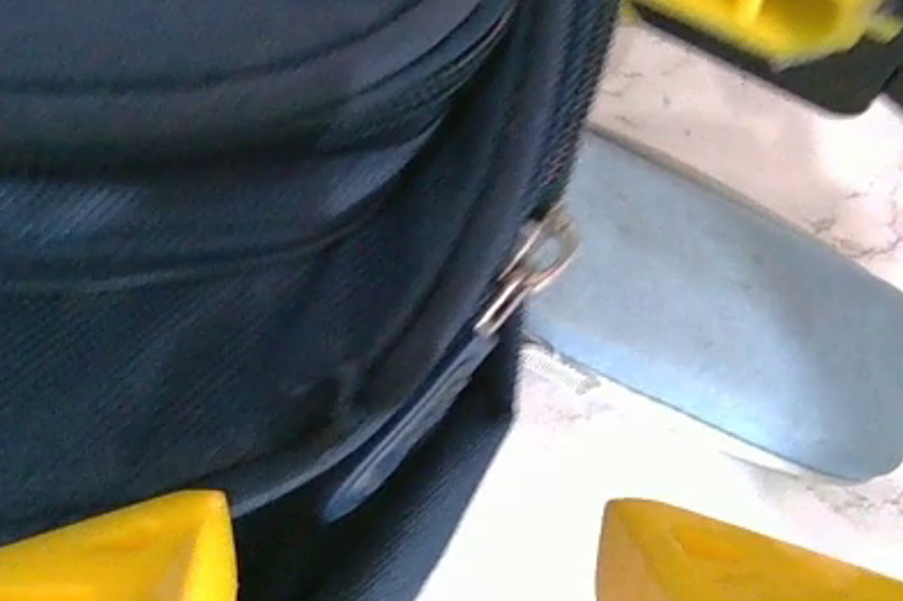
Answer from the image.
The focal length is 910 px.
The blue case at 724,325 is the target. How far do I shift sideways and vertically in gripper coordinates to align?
Right by 9.4 centimetres / down by 8.2 centimetres.
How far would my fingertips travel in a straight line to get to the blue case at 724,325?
20.8 centimetres.
